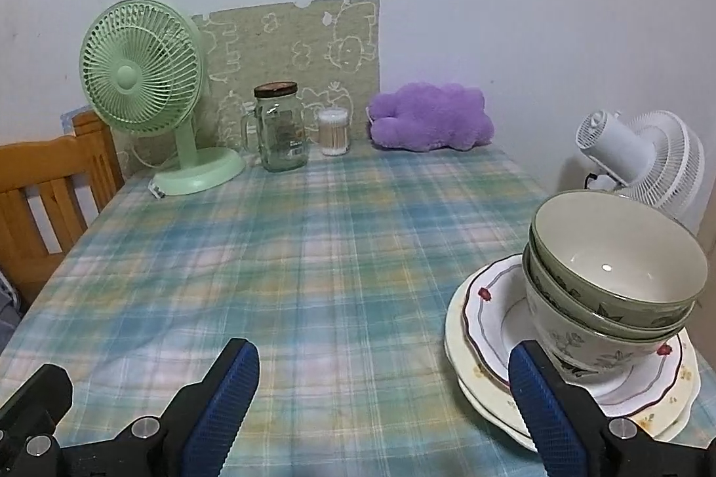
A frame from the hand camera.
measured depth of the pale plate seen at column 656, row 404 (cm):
20.2
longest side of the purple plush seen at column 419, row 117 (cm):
21.4
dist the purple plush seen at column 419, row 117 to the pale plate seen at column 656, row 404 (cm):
59.7
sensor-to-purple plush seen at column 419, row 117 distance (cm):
69.2
